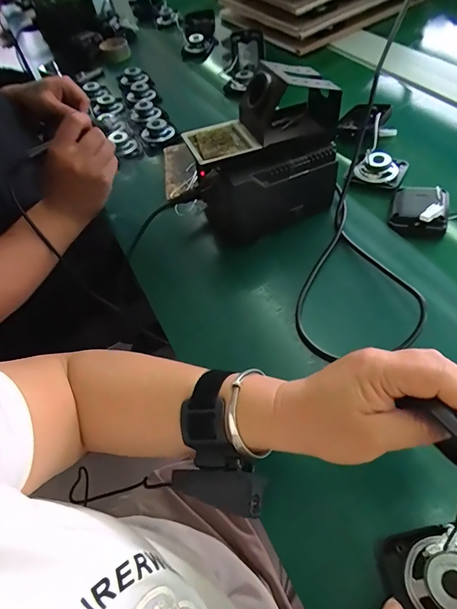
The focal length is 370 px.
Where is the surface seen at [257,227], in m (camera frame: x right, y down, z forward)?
(0.036, -0.097, 0.467)

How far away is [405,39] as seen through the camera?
0.845m

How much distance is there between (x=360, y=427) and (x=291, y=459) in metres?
0.110

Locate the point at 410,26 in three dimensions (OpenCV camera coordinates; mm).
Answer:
(402, -615, 828)

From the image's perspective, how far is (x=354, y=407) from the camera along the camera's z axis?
8.43 inches

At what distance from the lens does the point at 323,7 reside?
2.359 feet

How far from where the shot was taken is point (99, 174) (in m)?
0.505

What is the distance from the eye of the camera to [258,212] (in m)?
0.446

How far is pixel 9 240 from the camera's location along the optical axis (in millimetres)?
507

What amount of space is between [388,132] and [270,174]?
27.2cm

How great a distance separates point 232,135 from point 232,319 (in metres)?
0.239

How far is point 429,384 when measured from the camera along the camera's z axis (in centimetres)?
20.1

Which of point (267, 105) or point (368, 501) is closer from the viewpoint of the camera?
point (368, 501)

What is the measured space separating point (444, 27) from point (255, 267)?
31.05 inches

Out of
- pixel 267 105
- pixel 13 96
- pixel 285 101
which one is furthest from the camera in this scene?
pixel 13 96

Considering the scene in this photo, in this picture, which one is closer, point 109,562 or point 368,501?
point 109,562

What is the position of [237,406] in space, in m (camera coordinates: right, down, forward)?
(0.006, 0.071, 0.260)

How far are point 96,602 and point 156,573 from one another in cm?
4.3

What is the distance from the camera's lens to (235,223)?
17.86 inches

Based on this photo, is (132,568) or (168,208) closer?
(132,568)

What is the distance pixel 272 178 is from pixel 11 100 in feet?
2.331

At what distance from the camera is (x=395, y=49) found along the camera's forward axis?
2.003 ft

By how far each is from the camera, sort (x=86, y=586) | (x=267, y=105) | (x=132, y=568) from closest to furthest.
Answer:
(x=86, y=586) < (x=132, y=568) < (x=267, y=105)
